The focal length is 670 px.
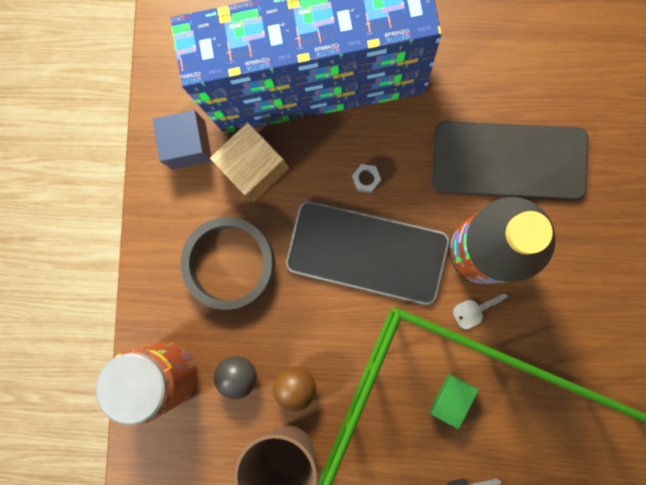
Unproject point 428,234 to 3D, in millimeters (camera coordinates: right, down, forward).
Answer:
(107, -8, 680)

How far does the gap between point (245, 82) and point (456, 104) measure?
243mm

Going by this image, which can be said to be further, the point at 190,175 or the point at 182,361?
the point at 190,175

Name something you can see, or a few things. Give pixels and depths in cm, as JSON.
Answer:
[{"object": "phone", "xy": [367, 252], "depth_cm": 68.3}, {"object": "ball", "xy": [294, 389], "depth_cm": 64.3}, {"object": "bottle", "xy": [503, 242], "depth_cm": 50.7}, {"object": "jar", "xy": [145, 383], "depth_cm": 58.5}]

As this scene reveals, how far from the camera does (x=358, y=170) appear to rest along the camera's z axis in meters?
0.685

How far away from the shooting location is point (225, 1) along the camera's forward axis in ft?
2.369

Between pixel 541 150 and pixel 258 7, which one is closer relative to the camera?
pixel 258 7

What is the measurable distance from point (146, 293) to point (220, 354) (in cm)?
10.1

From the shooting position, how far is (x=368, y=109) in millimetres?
702

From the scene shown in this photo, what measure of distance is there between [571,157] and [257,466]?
0.435 meters

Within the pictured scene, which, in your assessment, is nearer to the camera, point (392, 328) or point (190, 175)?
point (392, 328)

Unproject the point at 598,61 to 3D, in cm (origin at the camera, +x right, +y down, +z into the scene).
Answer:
(28.3, -18.6, 69.0)

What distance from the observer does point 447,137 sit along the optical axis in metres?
0.686

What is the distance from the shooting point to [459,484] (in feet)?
2.179

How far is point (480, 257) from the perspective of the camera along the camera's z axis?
1.762 ft

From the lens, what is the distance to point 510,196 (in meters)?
0.679

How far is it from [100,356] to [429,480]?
1085mm

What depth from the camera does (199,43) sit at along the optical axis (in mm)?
552
